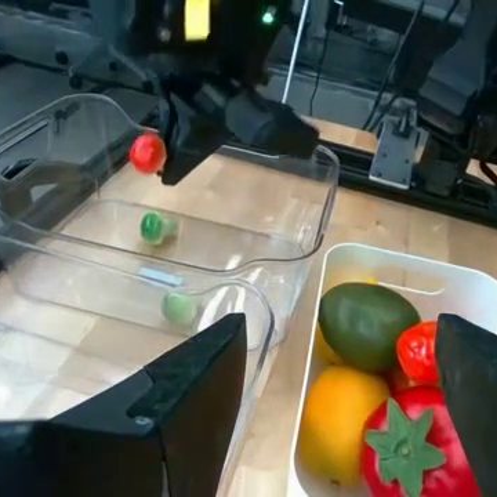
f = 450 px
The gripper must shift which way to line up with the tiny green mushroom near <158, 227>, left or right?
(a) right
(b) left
b
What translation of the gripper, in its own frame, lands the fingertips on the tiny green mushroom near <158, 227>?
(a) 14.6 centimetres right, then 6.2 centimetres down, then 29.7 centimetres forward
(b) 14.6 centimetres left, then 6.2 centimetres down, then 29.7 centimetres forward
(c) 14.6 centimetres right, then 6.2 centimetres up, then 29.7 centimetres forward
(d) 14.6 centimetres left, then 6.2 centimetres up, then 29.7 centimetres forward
b
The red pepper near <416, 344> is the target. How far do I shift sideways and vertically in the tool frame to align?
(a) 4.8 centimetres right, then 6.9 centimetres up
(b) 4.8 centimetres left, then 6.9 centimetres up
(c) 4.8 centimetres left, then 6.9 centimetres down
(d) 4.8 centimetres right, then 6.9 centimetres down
d
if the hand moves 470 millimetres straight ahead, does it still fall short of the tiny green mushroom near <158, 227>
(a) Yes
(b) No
b
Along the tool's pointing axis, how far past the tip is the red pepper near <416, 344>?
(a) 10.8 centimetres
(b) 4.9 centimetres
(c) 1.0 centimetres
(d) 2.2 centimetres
a
